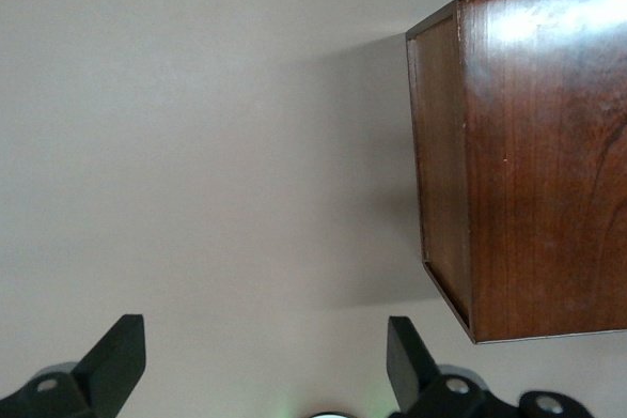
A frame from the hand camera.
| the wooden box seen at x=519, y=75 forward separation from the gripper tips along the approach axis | 0.22 meters |
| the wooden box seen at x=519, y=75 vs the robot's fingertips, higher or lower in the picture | Higher |
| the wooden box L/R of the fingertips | Right |
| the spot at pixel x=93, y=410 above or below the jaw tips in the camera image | Below |
